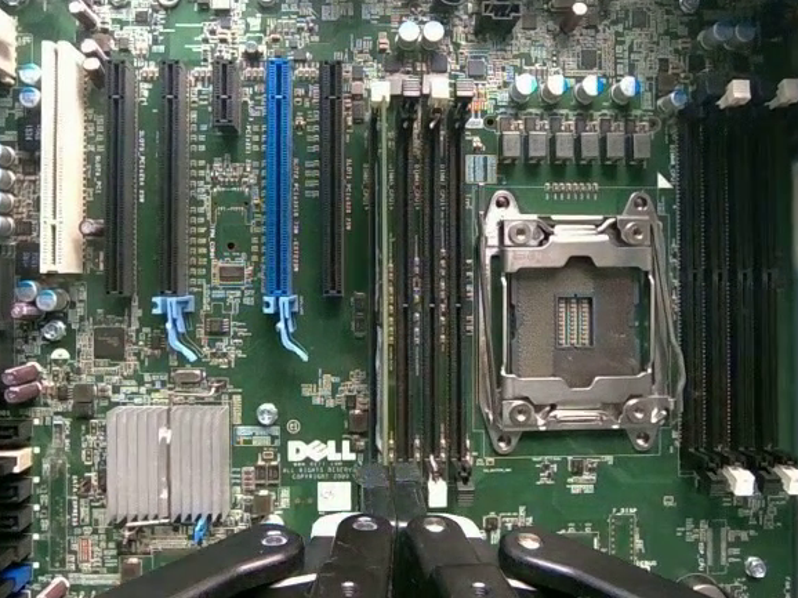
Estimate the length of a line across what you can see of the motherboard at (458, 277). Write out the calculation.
Physical size ≈ 30.6 cm
Edges: (14, 294), (784, 266)
Apparent size = √((784 - 14)² + (294 - 266)²) = 771 px
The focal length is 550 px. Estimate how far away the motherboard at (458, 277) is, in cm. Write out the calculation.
Distance from the camera = focal length × physical size / apparent size = 550 × 30.6 / 771 = 21.8 cm
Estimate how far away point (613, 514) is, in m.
0.218
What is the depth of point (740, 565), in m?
0.220
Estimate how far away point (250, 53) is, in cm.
21.6
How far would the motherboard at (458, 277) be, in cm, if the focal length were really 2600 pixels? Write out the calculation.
Distance from the camera = focal length × physical size / apparent size = 2600 × 30.6 / 771 = 103.2 cm
